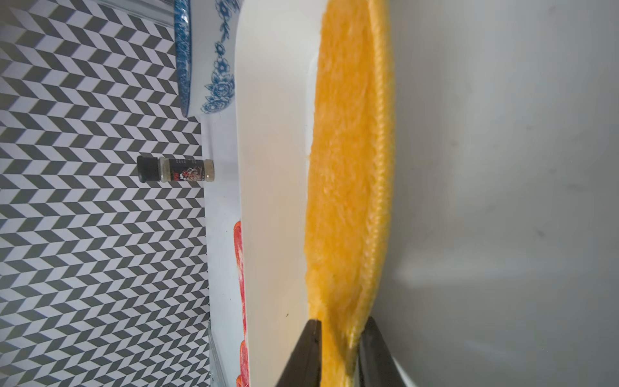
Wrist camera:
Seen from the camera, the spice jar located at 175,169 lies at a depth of 35.6 cm.
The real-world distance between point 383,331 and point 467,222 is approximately 6.8 cm.
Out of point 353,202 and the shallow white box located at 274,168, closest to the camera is point 353,202.
